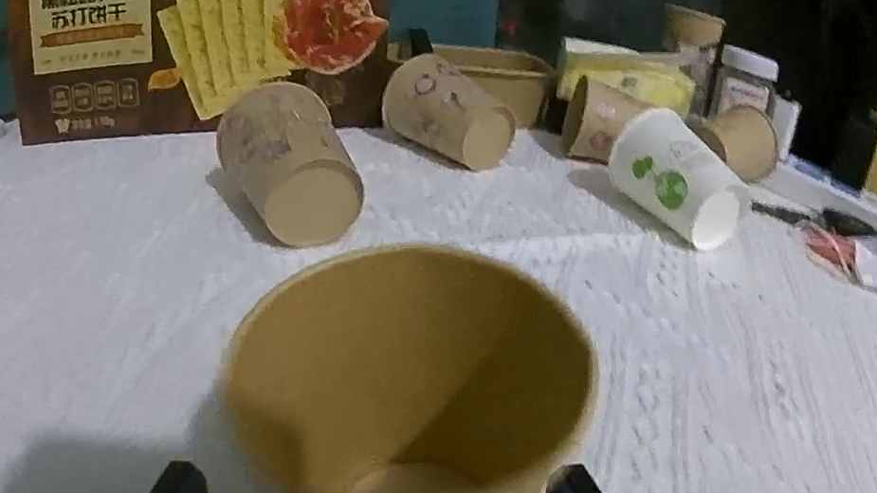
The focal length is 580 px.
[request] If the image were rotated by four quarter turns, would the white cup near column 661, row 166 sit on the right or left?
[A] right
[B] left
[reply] [A]
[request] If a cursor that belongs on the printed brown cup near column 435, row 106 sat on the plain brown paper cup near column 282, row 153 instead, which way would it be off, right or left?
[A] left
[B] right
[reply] [A]
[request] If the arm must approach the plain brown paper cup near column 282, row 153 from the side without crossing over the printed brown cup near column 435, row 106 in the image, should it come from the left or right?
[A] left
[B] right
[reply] [A]
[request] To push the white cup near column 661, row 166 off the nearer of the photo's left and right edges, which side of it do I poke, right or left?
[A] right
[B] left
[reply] [B]
